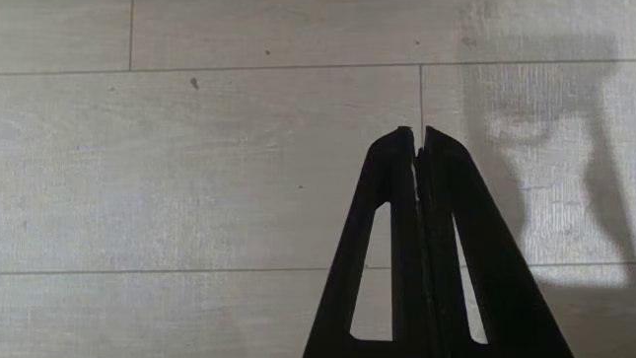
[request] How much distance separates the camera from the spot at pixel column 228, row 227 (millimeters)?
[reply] Approx. 621 mm
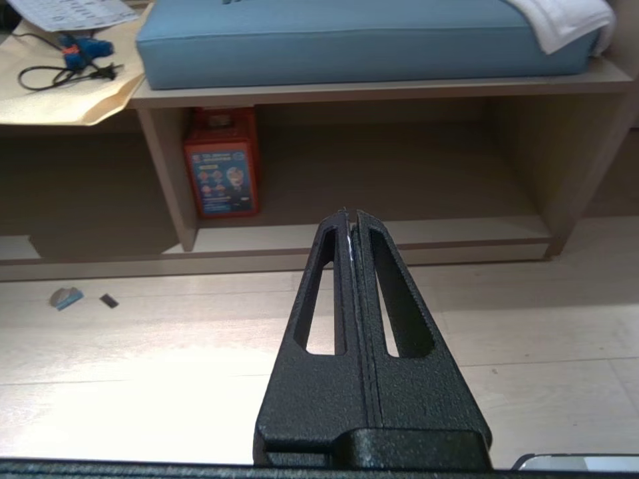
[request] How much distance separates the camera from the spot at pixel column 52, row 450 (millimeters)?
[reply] Approx. 689 mm
